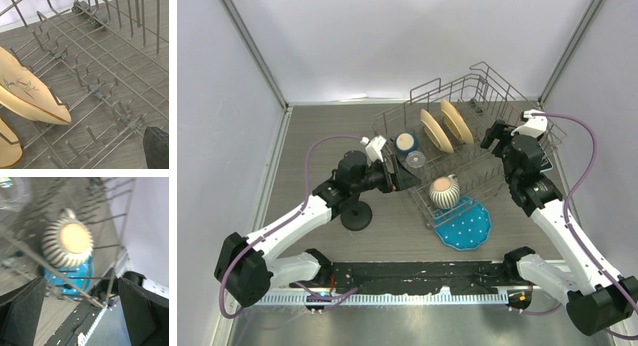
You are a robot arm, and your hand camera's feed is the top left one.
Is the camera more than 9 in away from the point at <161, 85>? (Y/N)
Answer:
Y.
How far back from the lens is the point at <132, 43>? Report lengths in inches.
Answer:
It's 20.8 in away.
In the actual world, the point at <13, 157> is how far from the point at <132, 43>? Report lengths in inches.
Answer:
Best guess: 11.9 in.
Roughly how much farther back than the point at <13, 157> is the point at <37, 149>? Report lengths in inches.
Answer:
Depth difference is 3.7 in.
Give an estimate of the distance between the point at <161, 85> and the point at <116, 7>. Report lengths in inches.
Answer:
That's roughly 6.9 in.
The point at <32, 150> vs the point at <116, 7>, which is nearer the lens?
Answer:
The point at <32, 150>, by the look of it.
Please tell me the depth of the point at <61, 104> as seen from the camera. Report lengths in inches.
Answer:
The point at <61, 104> sits about 15.8 in away.
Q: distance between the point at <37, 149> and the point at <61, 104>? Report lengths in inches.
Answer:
Best guess: 4.0 in.
